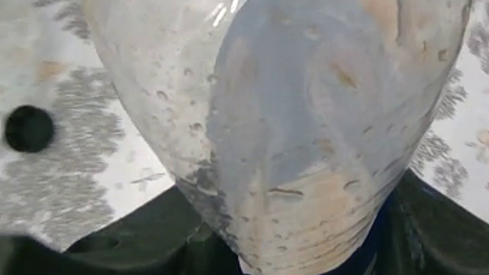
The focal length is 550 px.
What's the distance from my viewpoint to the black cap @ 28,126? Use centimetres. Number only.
36

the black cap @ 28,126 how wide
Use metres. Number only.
0.03

